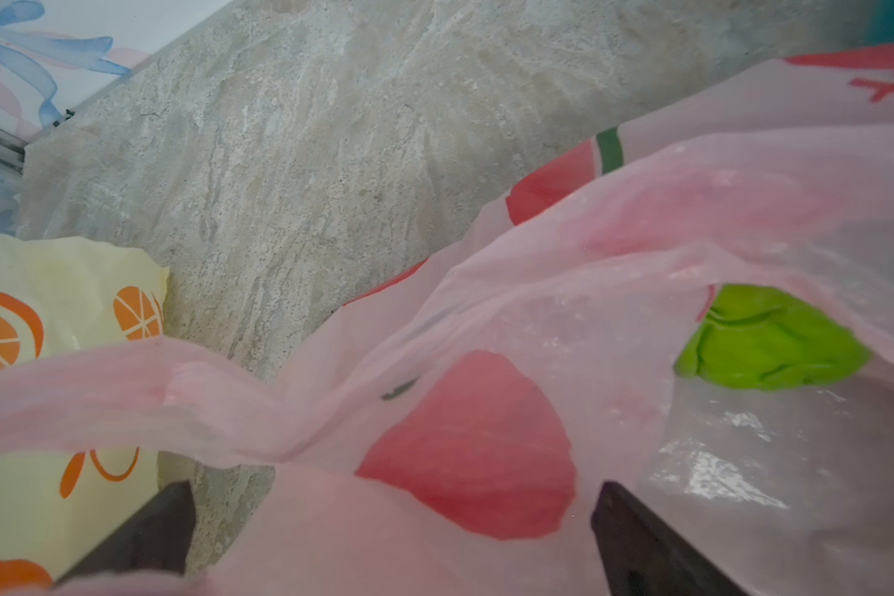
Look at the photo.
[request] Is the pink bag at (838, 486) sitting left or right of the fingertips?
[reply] Right
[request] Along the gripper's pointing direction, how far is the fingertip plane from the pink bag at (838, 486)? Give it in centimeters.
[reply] 4.4 centimeters
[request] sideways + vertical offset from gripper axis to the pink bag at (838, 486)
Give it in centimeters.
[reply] Right by 17.0 centimeters; down by 5.6 centimeters
